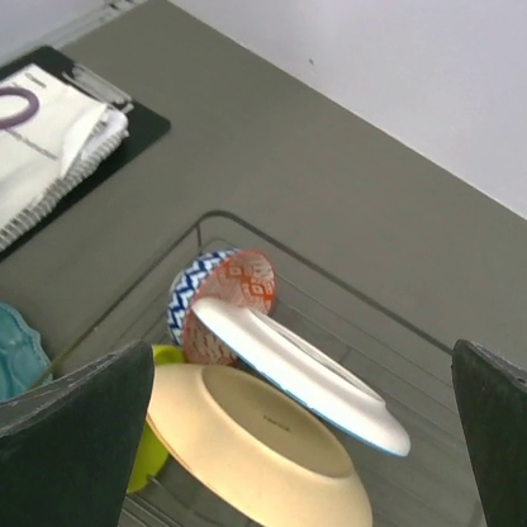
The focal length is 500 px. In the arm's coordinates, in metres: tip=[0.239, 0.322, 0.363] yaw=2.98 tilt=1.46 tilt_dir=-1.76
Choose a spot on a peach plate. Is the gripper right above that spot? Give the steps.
Peach plate: pixel (265, 463)
Spot straight below the gripper: (239, 475)
Offset right in the image: about 0.016 m
Offset up in the image: about 0.010 m
Image right, in the arm's axes = (cos(yaw), sin(yaw)) = (cos(2.98), sin(2.98)) = (-0.987, 0.161)
Image up, in the arm's axes = (-sin(yaw), cos(yaw)) = (-0.161, -0.987)
Move = offset right * image right + offset up * image up = 0.016 * (-0.987, 0.161) + 0.010 * (-0.161, -0.987) = (-0.017, -0.007) m
Target = tip + move = (0.239, 0.322) + (-0.017, -0.007) = (0.222, 0.315) m
Distance to move = sqrt((-0.017)^2 + (-0.007)^2) = 0.018 m
Lined up (within 0.02 m)? 0.018 < 0.02, so yes
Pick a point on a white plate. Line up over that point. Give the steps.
White plate: pixel (303, 374)
Spot straight below the gripper: (239, 475)
Offset right in the image: about 0.034 m
Offset up in the image: about 0.059 m
Image right, in the arm's axes = (cos(yaw), sin(yaw)) = (cos(2.98), sin(2.98)) = (-0.987, 0.161)
Image up, in the arm's axes = (-sin(yaw), cos(yaw)) = (-0.161, -0.987)
Move = offset right * image right + offset up * image up = 0.034 * (-0.987, 0.161) + 0.059 * (-0.161, -0.987) = (-0.043, -0.053) m
Target = tip + move = (0.239, 0.322) + (-0.043, -0.053) = (0.196, 0.269) m
Distance to move = sqrt((-0.043)^2 + (-0.053)^2) = 0.068 m
Already lined up (within 0.02 m)? 0.068 >= 0.02, so no
